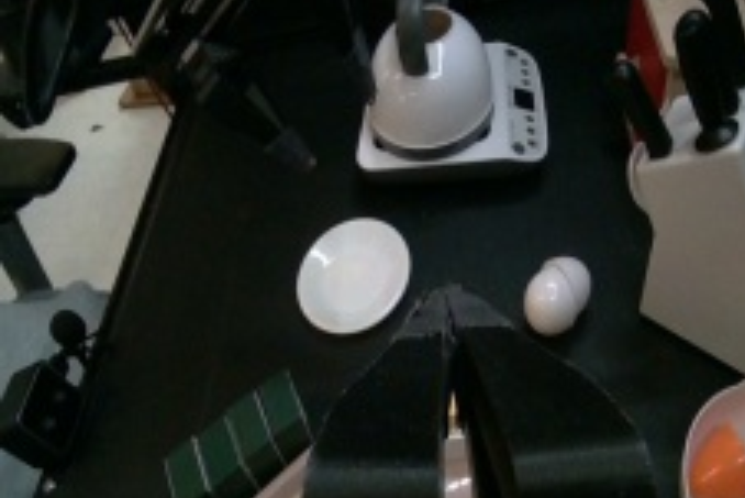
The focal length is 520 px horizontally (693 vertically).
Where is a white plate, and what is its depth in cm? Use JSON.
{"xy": [357, 272], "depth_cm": 45.8}
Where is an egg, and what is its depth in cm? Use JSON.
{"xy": [562, 291], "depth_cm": 38.4}
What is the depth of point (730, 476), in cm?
30.4
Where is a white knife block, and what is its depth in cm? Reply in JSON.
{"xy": [736, 268], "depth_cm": 33.2}
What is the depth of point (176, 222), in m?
0.54
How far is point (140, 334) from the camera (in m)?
0.46
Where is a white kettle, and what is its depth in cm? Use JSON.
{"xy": [433, 74], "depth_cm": 46.5}
